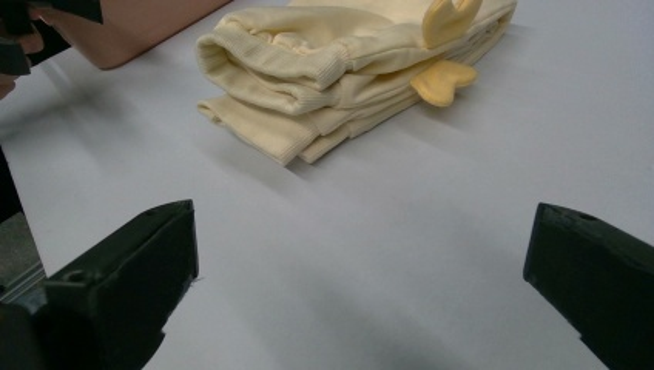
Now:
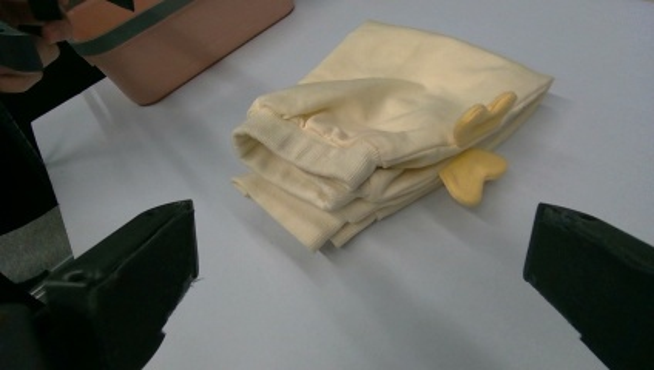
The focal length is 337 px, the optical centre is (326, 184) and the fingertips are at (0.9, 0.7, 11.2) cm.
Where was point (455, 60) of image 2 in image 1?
out of view
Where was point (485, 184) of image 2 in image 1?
[456, 91]
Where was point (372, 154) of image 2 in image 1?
[341, 53]
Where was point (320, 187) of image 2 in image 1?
[288, 92]
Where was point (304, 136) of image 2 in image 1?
[272, 48]
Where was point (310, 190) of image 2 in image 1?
[279, 98]
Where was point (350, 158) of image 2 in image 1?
[318, 58]
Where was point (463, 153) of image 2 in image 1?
[433, 62]
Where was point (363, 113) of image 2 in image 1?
[332, 35]
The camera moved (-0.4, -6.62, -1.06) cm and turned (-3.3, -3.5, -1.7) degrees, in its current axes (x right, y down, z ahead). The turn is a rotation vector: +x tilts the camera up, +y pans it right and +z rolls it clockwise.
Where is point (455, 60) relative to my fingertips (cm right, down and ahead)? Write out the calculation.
In image 1: out of view, so can't triangulate
Depth ≈ 26.0 cm
Right of the camera ≈ 10.1 cm
Down from the camera ≈ -9.6 cm
From the fingertips = (right, down, depth) - fingertips = (10.1, -9.6, 26.0) - (0.9, 0.7, 11.2) = (9.2, -10.3, 14.8) cm
Is that point where the fingertips would close? no
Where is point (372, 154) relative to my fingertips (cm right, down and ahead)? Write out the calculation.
In image 1: (341, 53)
Lens distortion: small
Corrected for the turn = (341, 53) rotated by (3.3, 3.5, 1.7) degrees = (367, 30)
Disparity in y = 30 - 154 = -124 px
Pixels from centre = 30 - 184 = -154 px
Depth = (focal length × move down - pixels from centre × move ahead) / disparity = (337 × (-6.62) - (-154) × (-1.06)) / (-124) = (-2230.94 - 163.24) / (-124) = -2394.18 / (-124) = 19.3 cm
Right of the camera = (x - centre x) × depth / focal length = (372 - 326) × 19.3 / 337 = 2.6 cm
Down from the camera = (y - centre y) × depth / focal length = (154 - 184) × 19.3 / 337 = -1.7 cm
From the fingertips = (right, down, depth) - fingertips = (2.6, -1.7, 19.3) - (0.9, 0.7, 11.2) = (1.7, -2.4, 8.1) cm
Is that point where the fingertips would close? no
